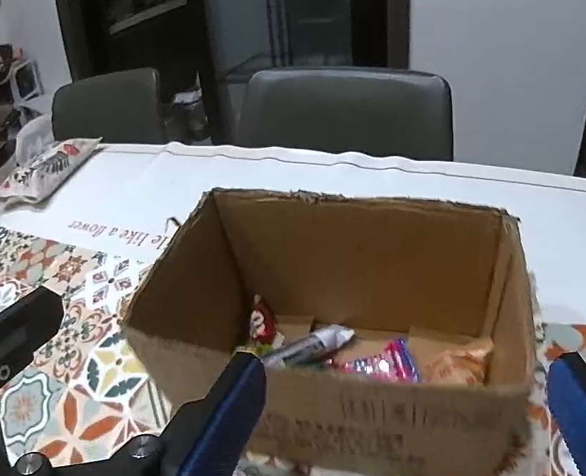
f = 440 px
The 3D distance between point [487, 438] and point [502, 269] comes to 4.9 inches.
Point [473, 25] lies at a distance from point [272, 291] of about 44.4 inches.
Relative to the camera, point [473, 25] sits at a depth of 43.9 inches.
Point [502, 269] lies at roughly 11.0 inches from the camera.
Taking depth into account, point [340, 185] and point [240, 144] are 10.1 inches apart.
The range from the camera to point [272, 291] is 15.7 inches.
